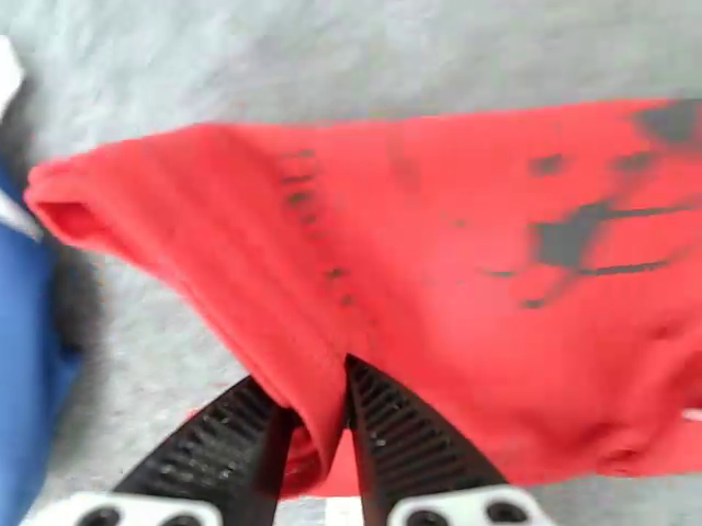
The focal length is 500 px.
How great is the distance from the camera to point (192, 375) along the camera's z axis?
203 mm

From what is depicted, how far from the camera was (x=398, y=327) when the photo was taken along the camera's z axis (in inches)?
6.29

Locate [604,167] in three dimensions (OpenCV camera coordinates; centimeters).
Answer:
(7.7, -2.7, 14.6)

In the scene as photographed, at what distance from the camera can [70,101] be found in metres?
0.161

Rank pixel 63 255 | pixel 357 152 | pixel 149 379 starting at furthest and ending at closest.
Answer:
pixel 149 379 > pixel 63 255 > pixel 357 152

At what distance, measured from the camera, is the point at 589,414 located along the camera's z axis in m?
0.163

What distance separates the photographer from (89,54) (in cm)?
15.5

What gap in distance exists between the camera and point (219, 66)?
15.6 cm

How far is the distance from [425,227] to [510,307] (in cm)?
3.7

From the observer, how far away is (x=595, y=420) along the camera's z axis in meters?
0.163

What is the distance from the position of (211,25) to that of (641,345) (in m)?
0.165

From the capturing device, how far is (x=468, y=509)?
7.1 cm

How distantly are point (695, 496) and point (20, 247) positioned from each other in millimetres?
277

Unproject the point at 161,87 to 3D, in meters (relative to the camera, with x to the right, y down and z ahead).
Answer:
(-0.056, -0.054, 0.159)

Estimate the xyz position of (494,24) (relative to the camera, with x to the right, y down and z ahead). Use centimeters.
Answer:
(4.7, -7.0, 15.0)

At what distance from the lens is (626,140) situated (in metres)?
0.145

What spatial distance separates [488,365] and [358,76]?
0.101m

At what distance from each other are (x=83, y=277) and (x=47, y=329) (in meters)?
0.022

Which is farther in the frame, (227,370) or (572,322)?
(227,370)

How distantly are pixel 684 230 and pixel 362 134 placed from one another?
0.098 metres

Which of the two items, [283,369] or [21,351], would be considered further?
[21,351]

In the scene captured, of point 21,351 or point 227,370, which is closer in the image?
point 21,351

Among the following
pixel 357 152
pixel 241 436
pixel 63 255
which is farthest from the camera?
pixel 63 255
